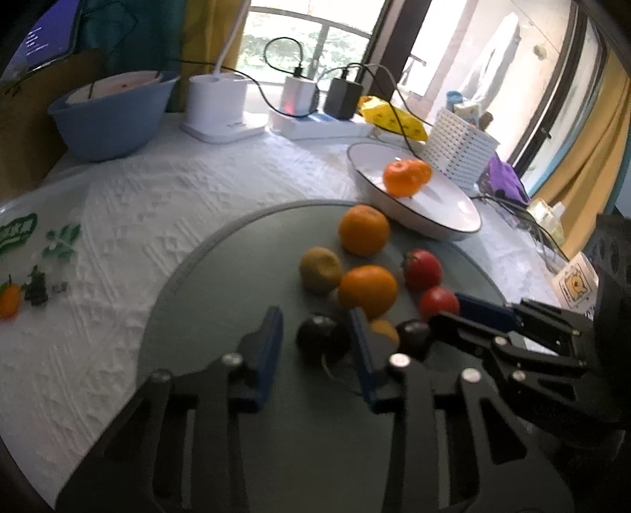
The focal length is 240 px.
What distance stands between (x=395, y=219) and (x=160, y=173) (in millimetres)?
223

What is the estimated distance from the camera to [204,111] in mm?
239

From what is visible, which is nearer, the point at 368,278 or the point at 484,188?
the point at 368,278

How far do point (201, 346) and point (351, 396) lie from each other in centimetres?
8.2

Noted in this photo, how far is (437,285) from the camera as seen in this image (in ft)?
0.53

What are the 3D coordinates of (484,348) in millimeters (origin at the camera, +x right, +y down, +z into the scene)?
(92, 50, 99)

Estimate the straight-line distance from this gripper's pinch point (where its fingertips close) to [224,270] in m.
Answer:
0.06

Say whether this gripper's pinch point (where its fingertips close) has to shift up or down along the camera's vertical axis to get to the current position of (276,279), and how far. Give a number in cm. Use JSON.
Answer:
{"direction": "up", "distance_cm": 2.0}

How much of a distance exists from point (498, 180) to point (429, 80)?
1860mm

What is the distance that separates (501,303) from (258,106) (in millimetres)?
465

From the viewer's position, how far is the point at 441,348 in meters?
0.14

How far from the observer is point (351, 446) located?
0.09m

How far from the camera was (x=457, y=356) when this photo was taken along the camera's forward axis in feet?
0.47

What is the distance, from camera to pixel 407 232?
0.728 feet

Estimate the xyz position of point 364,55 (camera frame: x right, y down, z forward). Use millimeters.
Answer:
(107, -423, 375)

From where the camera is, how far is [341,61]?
1.48m

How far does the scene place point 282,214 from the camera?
0.19m

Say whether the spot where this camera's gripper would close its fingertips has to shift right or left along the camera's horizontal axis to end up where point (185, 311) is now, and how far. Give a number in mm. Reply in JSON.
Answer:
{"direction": "left", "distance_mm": 70}

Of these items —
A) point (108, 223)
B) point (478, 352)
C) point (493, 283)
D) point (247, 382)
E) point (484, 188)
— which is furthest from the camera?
point (484, 188)

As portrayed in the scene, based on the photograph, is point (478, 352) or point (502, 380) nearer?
point (502, 380)

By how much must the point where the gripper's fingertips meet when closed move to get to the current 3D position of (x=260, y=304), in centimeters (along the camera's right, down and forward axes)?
(-3.0, -0.7, 0.4)

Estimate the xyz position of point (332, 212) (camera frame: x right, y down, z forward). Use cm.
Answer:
(1.7, -3.7, 21.0)

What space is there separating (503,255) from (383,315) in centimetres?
24.6

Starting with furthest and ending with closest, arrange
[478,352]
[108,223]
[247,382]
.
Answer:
1. [108,223]
2. [478,352]
3. [247,382]

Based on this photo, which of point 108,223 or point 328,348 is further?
point 108,223

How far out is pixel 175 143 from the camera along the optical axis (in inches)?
8.96

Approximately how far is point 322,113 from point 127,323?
0.38 m
